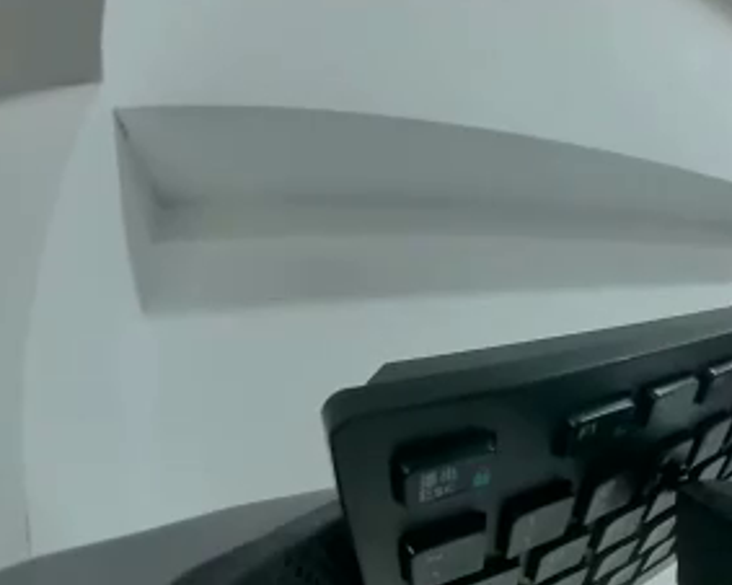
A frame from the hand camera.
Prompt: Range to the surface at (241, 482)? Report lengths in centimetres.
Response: 41.2

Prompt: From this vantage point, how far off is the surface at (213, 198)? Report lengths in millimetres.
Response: 539

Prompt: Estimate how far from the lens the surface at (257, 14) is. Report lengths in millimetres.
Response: 464

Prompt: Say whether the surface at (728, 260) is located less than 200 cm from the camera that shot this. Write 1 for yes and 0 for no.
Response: 1

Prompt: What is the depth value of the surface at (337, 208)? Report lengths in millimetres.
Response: 555

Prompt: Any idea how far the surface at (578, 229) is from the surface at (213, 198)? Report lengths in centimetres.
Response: 56.3

